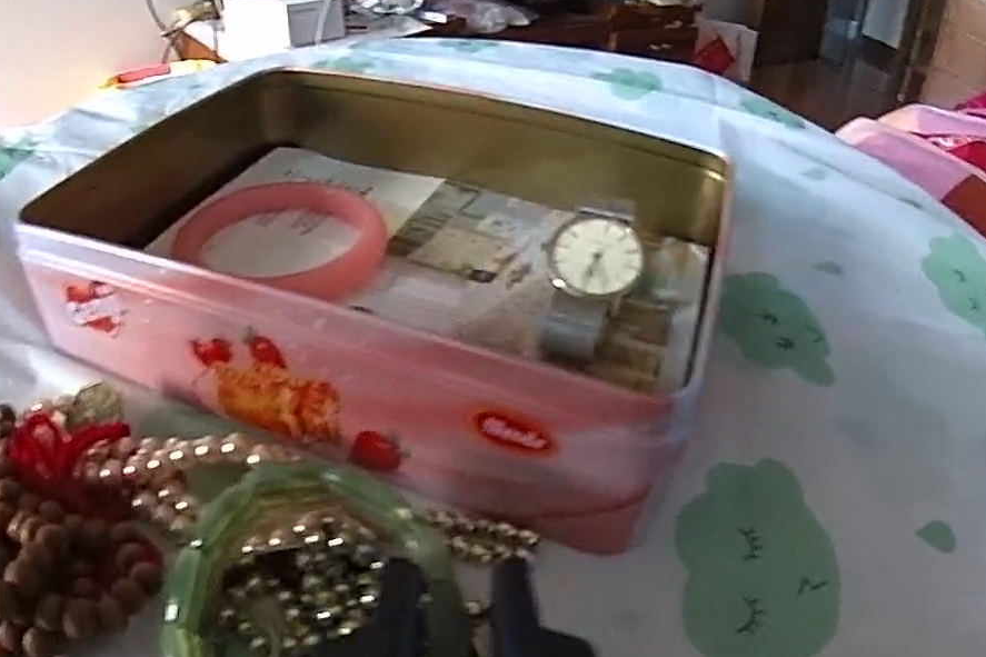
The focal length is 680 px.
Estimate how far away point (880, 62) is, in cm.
339.7
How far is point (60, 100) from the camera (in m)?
1.220
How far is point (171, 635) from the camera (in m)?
0.115
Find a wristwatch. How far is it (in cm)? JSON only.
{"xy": [595, 258], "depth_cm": 20.5}
